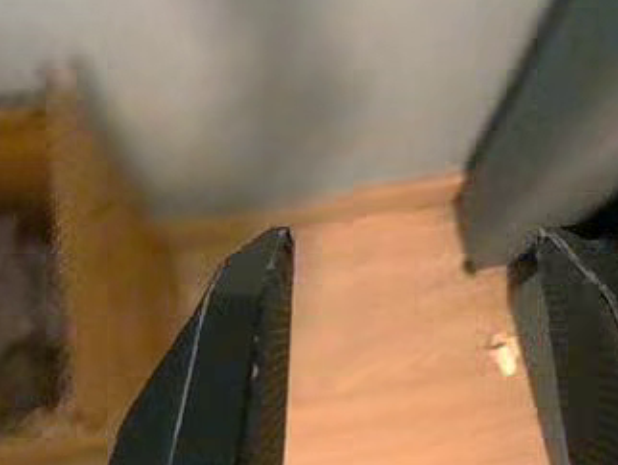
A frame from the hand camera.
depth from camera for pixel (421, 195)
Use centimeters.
I'd estimate 86.3 centimeters.

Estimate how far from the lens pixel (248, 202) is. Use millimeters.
Maybe 854 millimeters.

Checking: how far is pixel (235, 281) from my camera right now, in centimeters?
Roughly 9.4 centimeters.

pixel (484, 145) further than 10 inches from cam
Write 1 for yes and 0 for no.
1

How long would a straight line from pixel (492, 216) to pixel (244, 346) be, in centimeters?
Around 68.8 centimeters.

